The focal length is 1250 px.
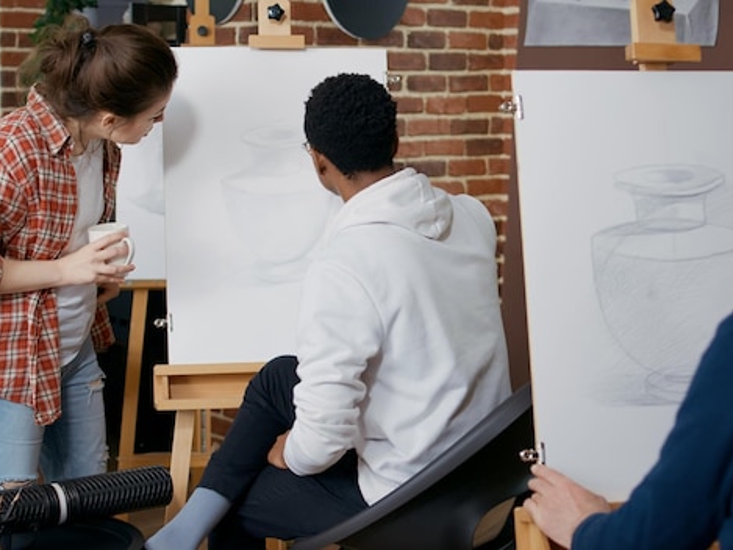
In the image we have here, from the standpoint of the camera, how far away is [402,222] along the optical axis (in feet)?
7.03

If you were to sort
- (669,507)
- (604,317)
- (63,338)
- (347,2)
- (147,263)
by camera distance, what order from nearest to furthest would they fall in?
(669,507), (604,317), (63,338), (147,263), (347,2)

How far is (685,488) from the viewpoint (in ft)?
4.74

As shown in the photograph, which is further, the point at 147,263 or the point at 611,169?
the point at 147,263

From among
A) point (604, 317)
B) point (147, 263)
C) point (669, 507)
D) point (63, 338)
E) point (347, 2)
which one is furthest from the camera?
point (347, 2)

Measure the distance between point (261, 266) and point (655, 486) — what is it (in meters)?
1.51

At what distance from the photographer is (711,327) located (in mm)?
2152

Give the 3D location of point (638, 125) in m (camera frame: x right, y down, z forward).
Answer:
(0.49, -0.27, 2.22)

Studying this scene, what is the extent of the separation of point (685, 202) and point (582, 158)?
0.66ft

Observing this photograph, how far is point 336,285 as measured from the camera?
81.5 inches

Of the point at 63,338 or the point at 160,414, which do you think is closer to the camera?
the point at 63,338

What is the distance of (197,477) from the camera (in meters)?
3.07

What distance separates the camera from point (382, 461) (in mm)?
2205

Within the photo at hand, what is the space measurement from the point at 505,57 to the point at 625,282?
261cm

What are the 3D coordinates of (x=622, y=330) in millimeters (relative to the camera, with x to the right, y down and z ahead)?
(436, 94, 2112)

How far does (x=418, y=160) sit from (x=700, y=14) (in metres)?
1.30

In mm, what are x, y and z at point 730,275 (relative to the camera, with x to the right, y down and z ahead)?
(645, 1, 2196)

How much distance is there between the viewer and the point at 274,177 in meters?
2.86

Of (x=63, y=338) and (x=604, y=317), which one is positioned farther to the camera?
(x=63, y=338)

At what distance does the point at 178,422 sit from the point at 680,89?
4.27ft

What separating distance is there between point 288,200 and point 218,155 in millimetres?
190

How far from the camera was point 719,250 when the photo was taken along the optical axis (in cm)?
219

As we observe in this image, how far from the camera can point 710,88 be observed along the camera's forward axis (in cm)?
229
